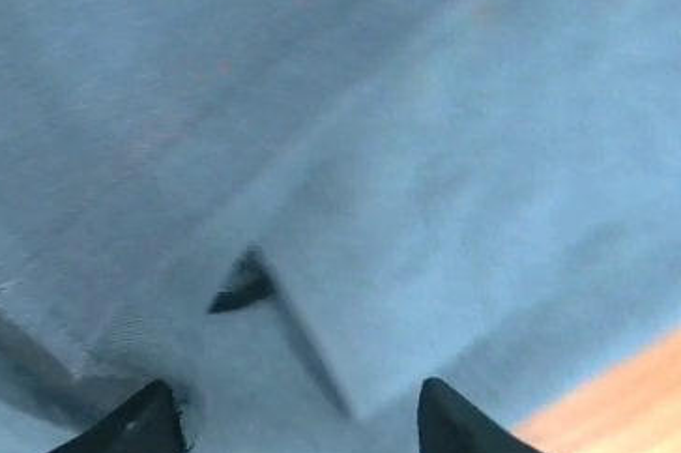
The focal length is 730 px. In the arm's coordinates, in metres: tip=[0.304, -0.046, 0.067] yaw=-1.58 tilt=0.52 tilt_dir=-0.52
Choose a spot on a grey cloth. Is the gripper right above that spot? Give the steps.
Grey cloth: pixel (509, 103)
Spot straight below the gripper: (251, 314)
Error right in the picture ≈ 0.073 m
Error up in the picture ≈ 0.051 m
Picture right, in the arm's axes = (cos(yaw), sin(yaw)) = (cos(-1.58), sin(-1.58)) = (-0.009, -1.000)
Picture up, in the arm's axes = (-sin(yaw), cos(yaw)) = (1.000, -0.009)
Move = error right × picture right + error up × picture up = 0.073 × (-0.009, -1.000) + 0.051 × (1.000, -0.009) = (0.050, -0.073) m
Goal = tip + move = (0.304, -0.046) + (0.050, -0.073) = (0.354, -0.119) m
Length of the move = √(0.050² + (-0.073)²) = 0.088 m
Lined up (within 0.02 m)? 0.088 ≥ 0.02, so no
